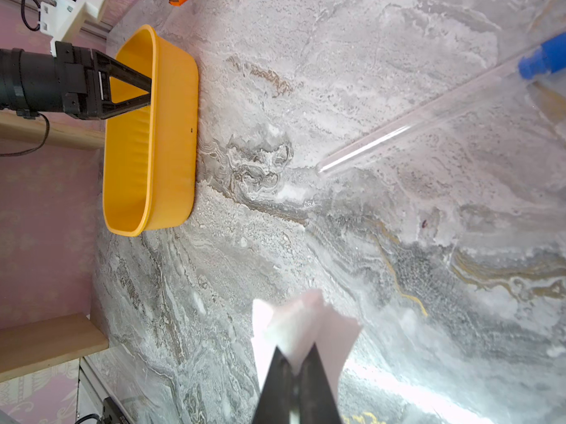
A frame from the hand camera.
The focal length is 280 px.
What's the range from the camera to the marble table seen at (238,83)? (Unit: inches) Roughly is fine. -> 13in.
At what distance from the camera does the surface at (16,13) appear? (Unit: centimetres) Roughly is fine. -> 59cm.
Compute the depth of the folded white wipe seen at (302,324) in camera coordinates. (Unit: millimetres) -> 83mm.
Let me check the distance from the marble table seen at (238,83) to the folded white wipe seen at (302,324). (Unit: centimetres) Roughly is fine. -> 30cm.
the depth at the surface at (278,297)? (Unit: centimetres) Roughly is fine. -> 27cm.
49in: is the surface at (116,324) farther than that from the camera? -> No.
